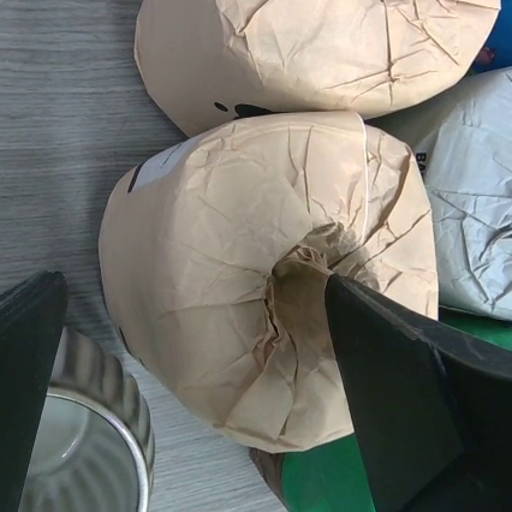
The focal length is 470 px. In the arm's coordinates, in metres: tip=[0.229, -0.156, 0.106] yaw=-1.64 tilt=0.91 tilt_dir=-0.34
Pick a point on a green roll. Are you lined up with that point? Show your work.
Green roll: at (329, 478)
Going straight down, the gripper lands at: (194, 283)
Error right in the image: about 0.059 m
Error up in the image: about -0.078 m
Image right, in the arm's axes = (cos(yaw), sin(yaw)) = (cos(-1.64), sin(-1.64)) = (-0.069, -0.998)
Image up, in the arm's axes = (-sin(yaw), cos(yaw)) = (0.998, -0.069)
Move = error right * image right + error up * image up = 0.059 * (-0.069, -0.998) + (-0.078) * (0.998, -0.069) = (-0.082, -0.053) m
Goal = tip + move = (0.229, -0.156) + (-0.082, -0.053) = (0.147, -0.209) m
Distance to move = sqrt((-0.082)^2 + (-0.053)^2) = 0.098 m
Lined up (within 0.02 m)? 0.098 >= 0.02, so no
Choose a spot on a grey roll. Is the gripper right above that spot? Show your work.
Grey roll: at (505, 212)
Going straight down, the gripper lands at: (194, 283)
Error right in the image: about 0.103 m
Error up in the image: about 0.023 m
Image right, in the arm's axes = (cos(yaw), sin(yaw)) = (cos(-1.64), sin(-1.64)) = (-0.069, -0.998)
Image up, in the arm's axes = (-sin(yaw), cos(yaw)) = (0.998, -0.069)
Move = error right * image right + error up * image up = 0.103 * (-0.069, -0.998) + 0.023 * (0.998, -0.069) = (0.016, -0.104) m
Goal = tip + move = (0.229, -0.156) + (0.016, -0.104) = (0.245, -0.260) m
Distance to move = sqrt(0.016^2 + (-0.104)^2) = 0.105 m
Lined up (within 0.02 m)? 0.105 >= 0.02, so no
